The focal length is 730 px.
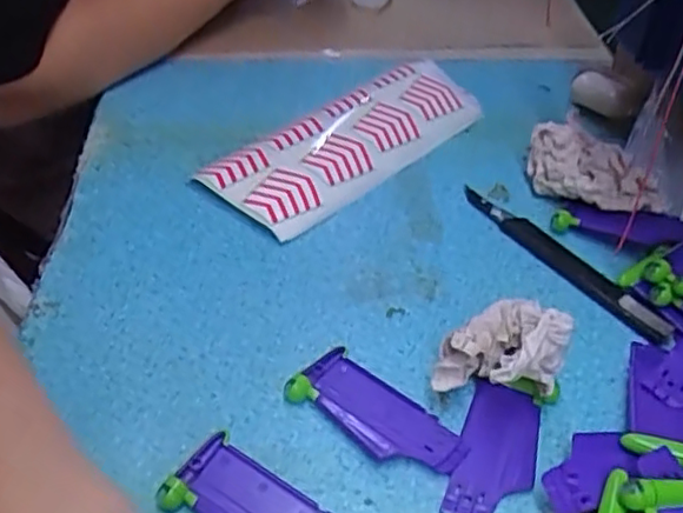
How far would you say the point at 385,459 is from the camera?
0.35 m

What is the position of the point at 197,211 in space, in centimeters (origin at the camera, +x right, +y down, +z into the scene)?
(-9.3, -2.9, 47.2)

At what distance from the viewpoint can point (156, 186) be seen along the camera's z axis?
49.0 cm

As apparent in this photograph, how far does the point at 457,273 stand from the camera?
0.44 m

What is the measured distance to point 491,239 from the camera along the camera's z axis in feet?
1.53

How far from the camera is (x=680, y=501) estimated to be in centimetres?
30.4

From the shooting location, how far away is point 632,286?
426mm

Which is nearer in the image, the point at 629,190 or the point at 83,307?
the point at 83,307

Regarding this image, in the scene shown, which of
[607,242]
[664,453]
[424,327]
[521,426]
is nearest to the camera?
[664,453]

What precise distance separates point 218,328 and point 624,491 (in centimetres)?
22.1

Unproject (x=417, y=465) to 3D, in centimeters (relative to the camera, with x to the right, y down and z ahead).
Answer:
(3.6, 9.9, 34.7)

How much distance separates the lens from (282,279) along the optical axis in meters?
0.43

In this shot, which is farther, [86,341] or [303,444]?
[86,341]

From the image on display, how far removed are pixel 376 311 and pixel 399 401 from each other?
0.07 metres

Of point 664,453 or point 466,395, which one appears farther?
point 466,395

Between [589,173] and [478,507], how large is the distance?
24.0 cm

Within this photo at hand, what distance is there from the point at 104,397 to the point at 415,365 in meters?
0.16

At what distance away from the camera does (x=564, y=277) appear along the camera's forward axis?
44.4 centimetres

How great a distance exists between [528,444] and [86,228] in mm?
294

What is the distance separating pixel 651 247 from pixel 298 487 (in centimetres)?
26.1

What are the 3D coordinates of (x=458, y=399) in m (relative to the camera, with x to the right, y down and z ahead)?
(0.061, 0.074, 0.378)

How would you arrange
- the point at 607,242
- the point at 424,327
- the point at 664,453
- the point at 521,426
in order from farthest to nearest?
the point at 607,242
the point at 424,327
the point at 521,426
the point at 664,453

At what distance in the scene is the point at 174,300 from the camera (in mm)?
421
